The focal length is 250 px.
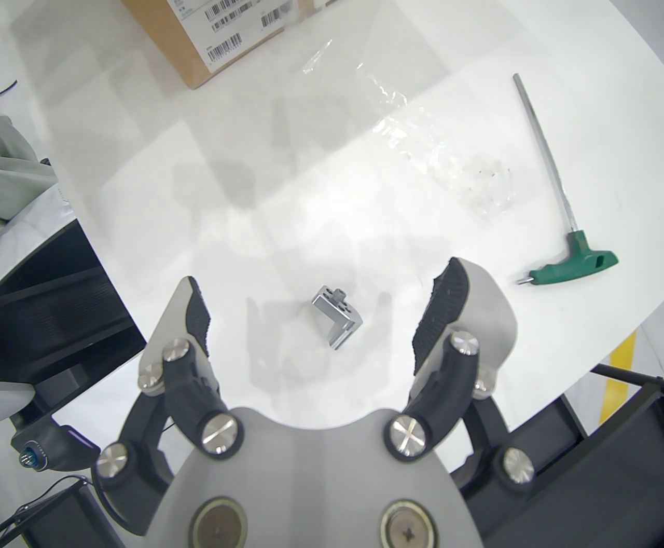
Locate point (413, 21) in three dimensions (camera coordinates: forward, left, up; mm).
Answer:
(216, -89, 234)

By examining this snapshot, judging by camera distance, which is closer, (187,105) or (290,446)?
(290,446)

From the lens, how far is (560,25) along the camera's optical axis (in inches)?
8.01

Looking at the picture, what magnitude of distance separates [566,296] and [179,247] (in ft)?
1.130

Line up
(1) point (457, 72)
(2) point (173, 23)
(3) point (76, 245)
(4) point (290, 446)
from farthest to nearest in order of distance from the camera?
(3) point (76, 245) > (1) point (457, 72) > (2) point (173, 23) > (4) point (290, 446)

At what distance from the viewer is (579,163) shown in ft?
0.652

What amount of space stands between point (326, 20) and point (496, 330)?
301mm

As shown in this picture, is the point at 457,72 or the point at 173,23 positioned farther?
the point at 457,72

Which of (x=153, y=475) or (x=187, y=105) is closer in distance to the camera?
(x=153, y=475)

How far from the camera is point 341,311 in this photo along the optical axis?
0.636ft

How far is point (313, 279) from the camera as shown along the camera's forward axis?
214mm

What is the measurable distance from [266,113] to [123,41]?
191 mm

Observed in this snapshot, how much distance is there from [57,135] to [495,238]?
1.458 feet

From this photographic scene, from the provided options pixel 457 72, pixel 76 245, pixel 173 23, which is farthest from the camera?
pixel 76 245

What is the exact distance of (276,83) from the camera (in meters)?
0.224

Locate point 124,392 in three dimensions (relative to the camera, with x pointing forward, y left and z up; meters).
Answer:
(0.449, 0.371, -0.240)

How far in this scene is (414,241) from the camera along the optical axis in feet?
0.685

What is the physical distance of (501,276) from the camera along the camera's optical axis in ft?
0.660

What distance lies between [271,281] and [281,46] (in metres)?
0.224

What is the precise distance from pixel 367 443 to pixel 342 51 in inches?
11.54

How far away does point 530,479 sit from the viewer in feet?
0.180

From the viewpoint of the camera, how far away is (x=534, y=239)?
20.0cm

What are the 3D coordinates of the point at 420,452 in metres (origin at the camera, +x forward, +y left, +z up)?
(0.052, -0.022, -0.041)
